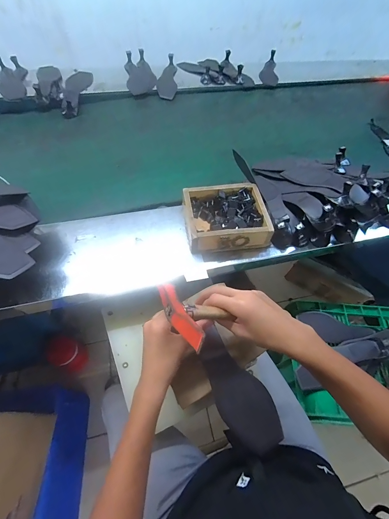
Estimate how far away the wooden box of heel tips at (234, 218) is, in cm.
58.6
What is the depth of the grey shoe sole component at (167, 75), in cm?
98.5
